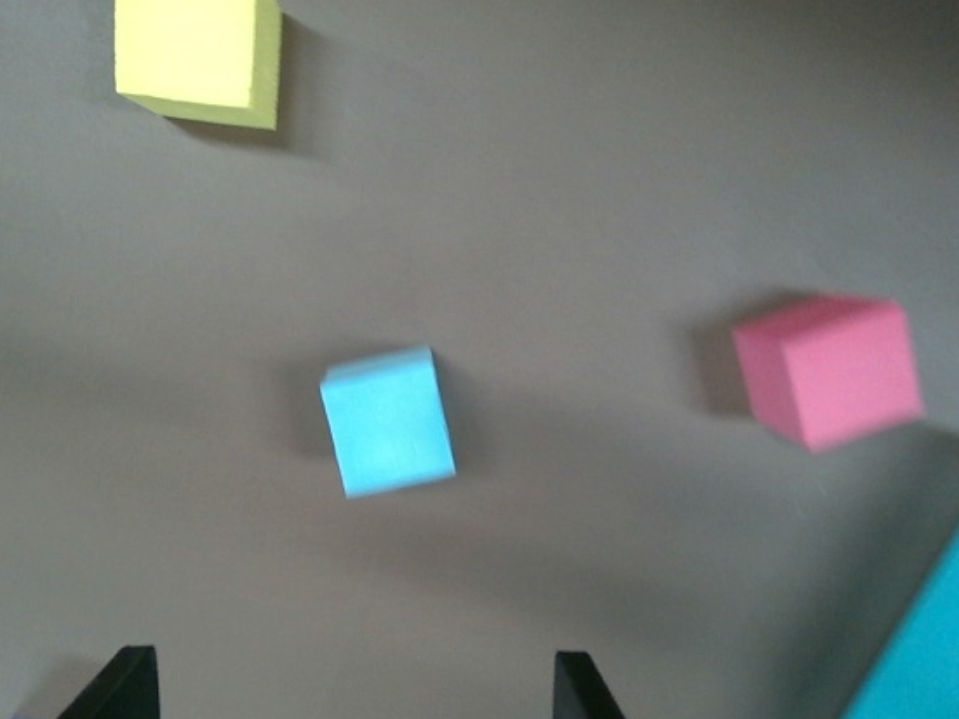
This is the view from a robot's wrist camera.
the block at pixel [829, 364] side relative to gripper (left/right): right
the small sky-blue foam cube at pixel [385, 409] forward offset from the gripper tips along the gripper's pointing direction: 0.19 m
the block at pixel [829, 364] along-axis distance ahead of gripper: 0.19 m
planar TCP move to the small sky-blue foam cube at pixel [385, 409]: right: 0.00 m, then up: 0.04 m
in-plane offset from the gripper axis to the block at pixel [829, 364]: right: 0.23 m, then up: 0.07 m
